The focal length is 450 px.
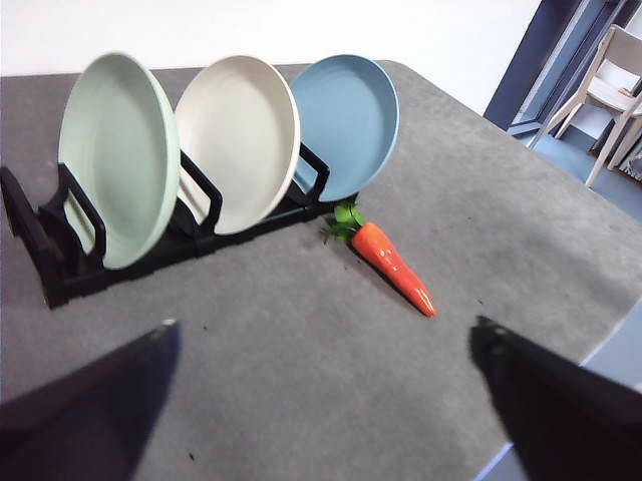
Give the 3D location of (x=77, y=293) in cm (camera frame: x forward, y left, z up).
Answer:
(43.3, 23.7, -4.9)

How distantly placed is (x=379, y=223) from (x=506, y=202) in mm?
279

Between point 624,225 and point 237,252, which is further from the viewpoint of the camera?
point 624,225

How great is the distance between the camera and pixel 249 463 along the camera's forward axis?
1.214ft

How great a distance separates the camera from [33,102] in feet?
2.094

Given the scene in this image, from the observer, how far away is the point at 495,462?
431 mm

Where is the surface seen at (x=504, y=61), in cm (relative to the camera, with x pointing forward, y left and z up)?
(160.4, -61.5, 63.1)

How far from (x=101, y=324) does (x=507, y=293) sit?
0.492 meters

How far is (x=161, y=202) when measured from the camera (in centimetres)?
38.4

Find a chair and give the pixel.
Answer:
(612, 91)

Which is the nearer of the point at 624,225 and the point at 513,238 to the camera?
the point at 513,238

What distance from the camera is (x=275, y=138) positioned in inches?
19.67

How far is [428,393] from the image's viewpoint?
1.524 ft

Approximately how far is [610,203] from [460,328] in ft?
1.869

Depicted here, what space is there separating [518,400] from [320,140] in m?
0.553

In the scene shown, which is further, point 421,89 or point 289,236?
point 421,89

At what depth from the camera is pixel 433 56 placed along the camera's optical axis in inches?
51.98

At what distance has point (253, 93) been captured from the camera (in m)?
0.520
